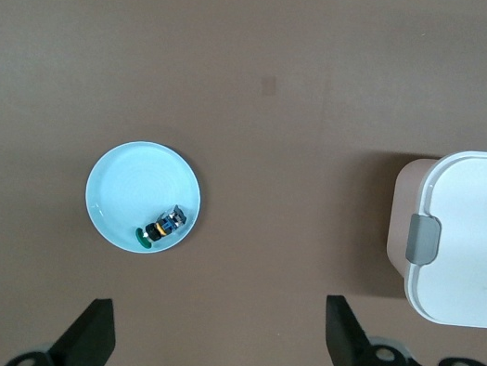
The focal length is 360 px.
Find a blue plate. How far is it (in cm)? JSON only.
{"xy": [140, 178], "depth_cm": 59.2}
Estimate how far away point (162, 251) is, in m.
0.610
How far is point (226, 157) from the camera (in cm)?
59.2
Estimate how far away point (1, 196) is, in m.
0.593
